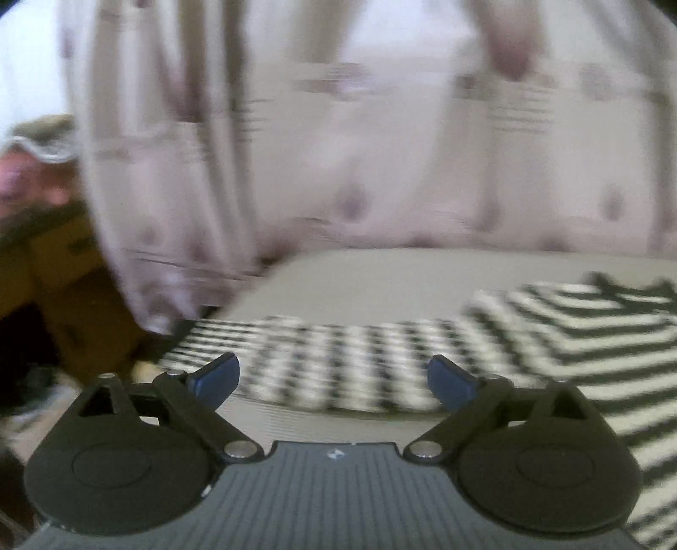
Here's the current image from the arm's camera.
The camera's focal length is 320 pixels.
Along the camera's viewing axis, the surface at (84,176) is 20.1 inches out.
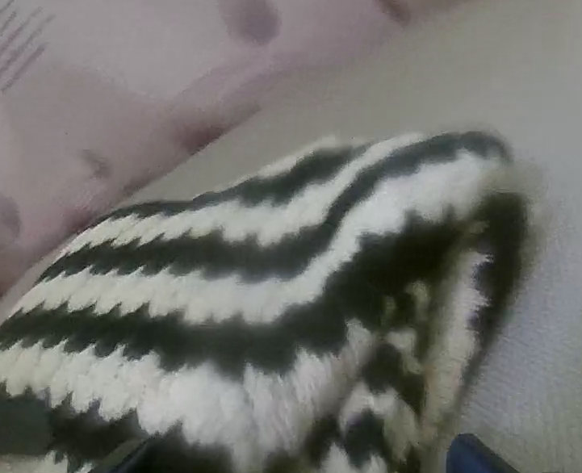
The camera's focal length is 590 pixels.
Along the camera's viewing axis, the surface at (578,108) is 10.1 inches out.
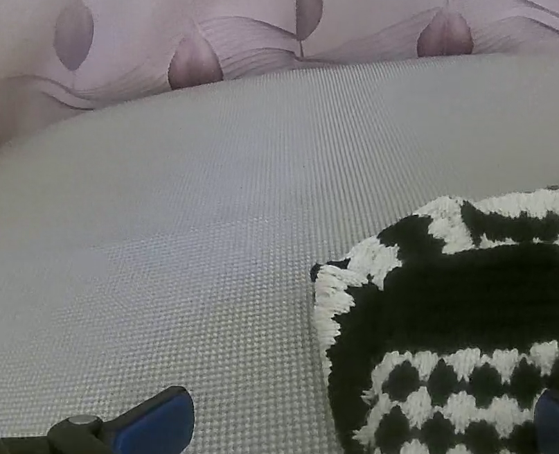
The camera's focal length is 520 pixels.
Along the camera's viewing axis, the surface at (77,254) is 12.7 inches out.
